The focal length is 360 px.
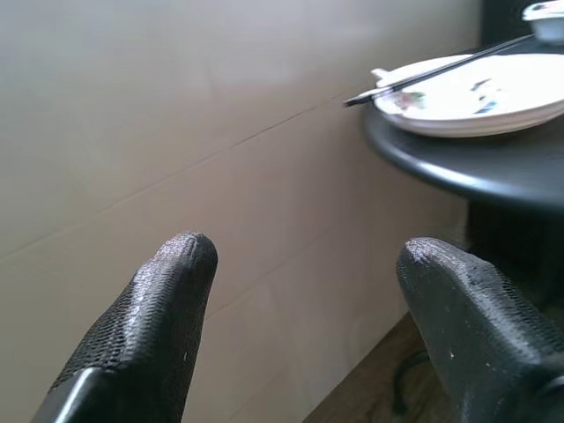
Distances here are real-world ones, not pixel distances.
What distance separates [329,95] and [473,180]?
0.34 metres

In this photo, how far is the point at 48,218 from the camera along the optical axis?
1.261ft

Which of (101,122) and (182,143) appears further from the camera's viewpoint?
(182,143)

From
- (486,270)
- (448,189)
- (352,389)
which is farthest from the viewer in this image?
(352,389)

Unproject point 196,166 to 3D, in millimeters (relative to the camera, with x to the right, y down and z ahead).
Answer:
(-118, -61, 477)

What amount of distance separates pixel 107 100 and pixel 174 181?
0.12 meters

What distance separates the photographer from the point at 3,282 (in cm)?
37.5

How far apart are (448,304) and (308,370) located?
82.1 cm

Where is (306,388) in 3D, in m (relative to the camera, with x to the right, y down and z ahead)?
(0.051, 0.409, 0.834)

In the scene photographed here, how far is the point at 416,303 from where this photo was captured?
0.10m

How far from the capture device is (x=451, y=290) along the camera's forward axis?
0.07 m

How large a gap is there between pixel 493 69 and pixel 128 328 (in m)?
0.54

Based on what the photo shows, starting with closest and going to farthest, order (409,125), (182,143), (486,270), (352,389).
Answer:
(486,270) → (409,125) → (182,143) → (352,389)

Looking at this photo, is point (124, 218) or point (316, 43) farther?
point (316, 43)

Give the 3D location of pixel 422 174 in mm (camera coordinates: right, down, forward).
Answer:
(137, -38, 353)

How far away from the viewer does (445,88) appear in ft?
1.23

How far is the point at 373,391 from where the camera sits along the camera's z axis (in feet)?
2.79

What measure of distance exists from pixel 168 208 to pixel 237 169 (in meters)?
0.11

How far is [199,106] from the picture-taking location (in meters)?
0.46

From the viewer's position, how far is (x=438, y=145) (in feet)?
1.24

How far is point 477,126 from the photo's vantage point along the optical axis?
1.114ft

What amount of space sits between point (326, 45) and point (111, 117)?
344 millimetres

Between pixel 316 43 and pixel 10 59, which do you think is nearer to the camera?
pixel 10 59
